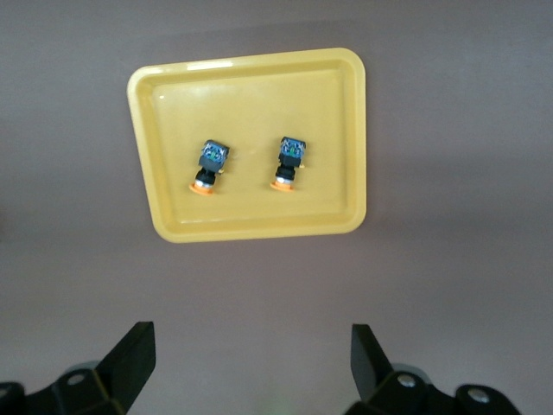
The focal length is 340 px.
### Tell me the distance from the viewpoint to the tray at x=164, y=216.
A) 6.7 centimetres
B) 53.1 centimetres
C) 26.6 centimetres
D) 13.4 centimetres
B)

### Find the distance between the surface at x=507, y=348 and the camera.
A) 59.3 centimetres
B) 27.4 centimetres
A)

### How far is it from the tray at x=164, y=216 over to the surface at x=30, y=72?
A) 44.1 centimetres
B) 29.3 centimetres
B)

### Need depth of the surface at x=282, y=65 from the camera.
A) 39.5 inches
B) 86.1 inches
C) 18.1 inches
C)

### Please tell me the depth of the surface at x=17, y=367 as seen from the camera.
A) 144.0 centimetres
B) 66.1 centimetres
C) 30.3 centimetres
B)

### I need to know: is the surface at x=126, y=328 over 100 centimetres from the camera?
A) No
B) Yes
A)

